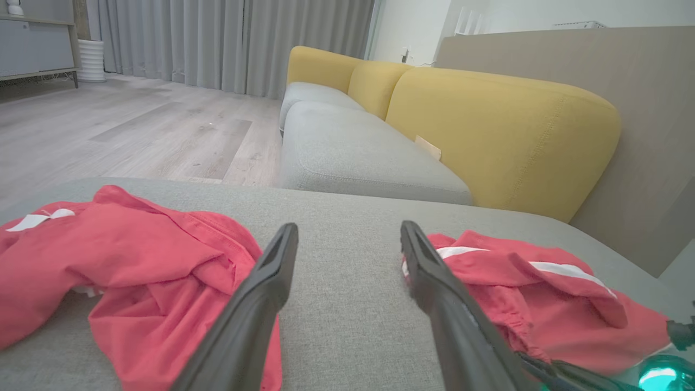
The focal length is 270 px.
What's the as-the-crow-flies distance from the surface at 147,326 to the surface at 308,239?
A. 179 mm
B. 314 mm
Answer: A
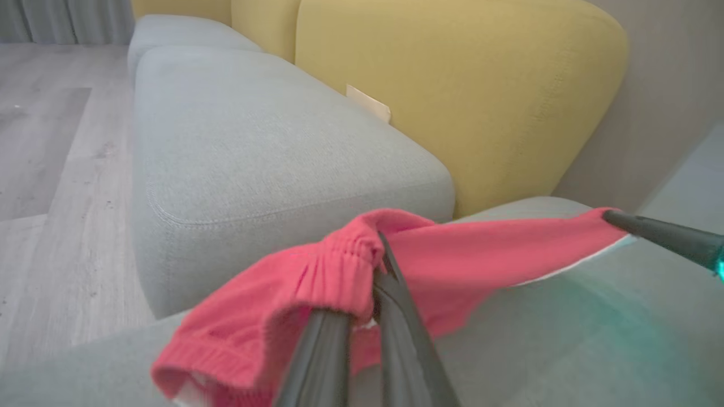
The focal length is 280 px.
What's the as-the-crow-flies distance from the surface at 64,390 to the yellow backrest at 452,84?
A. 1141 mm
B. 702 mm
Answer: B
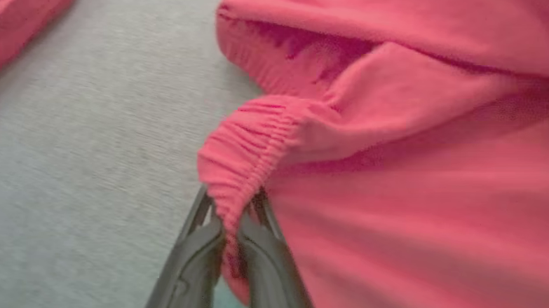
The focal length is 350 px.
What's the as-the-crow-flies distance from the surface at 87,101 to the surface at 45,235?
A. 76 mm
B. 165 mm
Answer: A
